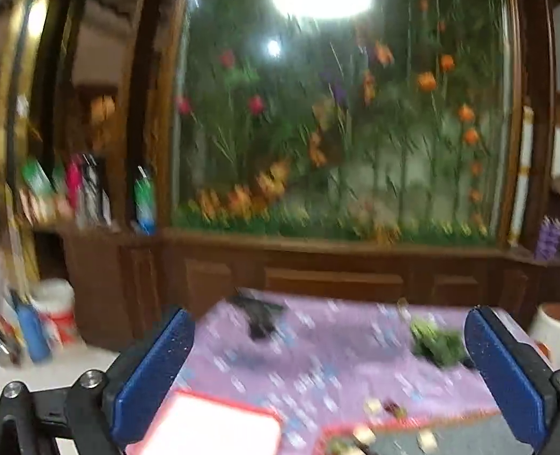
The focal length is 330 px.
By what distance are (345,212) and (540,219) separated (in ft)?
3.548

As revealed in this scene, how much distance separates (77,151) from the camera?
1801 mm

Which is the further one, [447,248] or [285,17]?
[447,248]

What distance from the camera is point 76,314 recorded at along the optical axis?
5.383 feet

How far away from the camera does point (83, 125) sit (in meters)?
1.841

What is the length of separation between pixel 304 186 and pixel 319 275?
427 millimetres

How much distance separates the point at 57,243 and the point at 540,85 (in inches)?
123.84

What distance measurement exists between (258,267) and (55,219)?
1249mm

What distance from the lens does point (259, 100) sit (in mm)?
1453

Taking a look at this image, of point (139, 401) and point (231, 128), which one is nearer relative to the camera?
point (139, 401)

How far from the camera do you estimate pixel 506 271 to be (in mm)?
1436

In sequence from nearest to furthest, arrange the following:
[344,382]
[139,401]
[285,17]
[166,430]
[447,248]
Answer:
[139,401]
[166,430]
[344,382]
[285,17]
[447,248]

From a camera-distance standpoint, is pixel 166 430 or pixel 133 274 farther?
pixel 133 274

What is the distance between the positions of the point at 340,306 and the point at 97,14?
234.2cm

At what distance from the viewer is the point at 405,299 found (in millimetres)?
1547

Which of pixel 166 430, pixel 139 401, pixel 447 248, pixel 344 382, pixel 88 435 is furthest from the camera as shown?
pixel 447 248

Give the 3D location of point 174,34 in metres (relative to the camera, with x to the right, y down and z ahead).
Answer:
(-0.549, -0.922, 1.360)

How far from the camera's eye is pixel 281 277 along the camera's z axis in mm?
1579

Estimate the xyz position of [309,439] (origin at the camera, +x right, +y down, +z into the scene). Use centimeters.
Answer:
(3.5, 35.1, 46.6)

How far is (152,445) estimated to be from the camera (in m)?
0.421

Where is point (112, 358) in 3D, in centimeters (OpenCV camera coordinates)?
(-97.5, 73.9, 161.6)

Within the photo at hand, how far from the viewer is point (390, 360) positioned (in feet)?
2.211

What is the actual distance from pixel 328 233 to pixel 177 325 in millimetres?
1510
